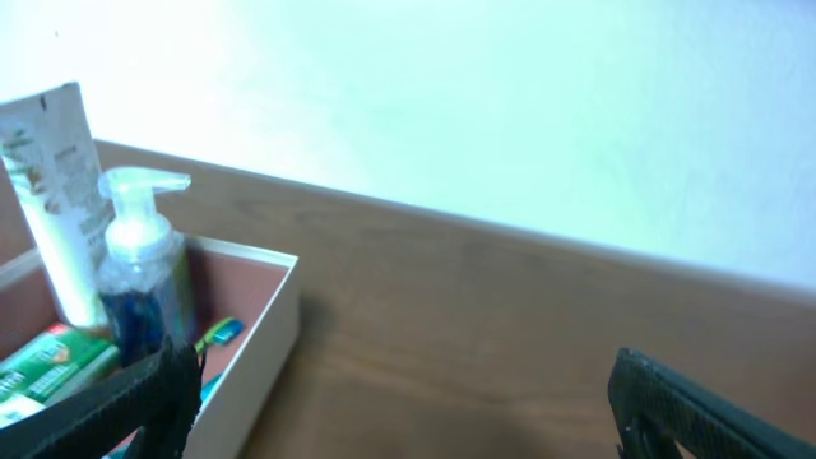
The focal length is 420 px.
How big is the gap between the gripper tips and the bottle at pixel 143,274 in cm? Answer in a sentence.

The distance separating the bottle at pixel 143,274 from the fingertips is 26.8 cm.

Distance from the jaw tips to the green packet along the approach axis in cm? Answer in a sentence.

The axial distance from the jaws to the green packet is 16.3 cm.

How much lateral travel brings the tool tip in line with the green packet in cm? Answer in a sentence.

Centering the tool tip on the green packet calls for a sideways translation of 25.2 cm left.

How far should I advance the hand so its fingertips are level with the white cap in cm? Answer in a sentence.

The axial distance from the jaws to the white cap is 18.8 cm.

